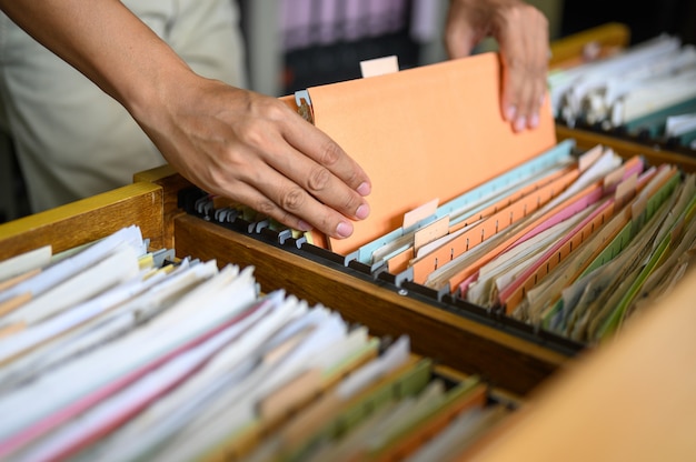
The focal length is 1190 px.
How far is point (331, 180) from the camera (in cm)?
123.2
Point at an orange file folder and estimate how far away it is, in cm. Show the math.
Location: (424, 136)
Endpoints: (348, 153), (548, 107)
Size in the image = √((548 - 348)² + (153 - 107)²) = 205 px
True size ≈ 24.0 cm
Depth = focal length × true size / size in the image = 1190 × 24.0 / 205 = 139.3 cm
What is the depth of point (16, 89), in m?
1.80
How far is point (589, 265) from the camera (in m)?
1.22
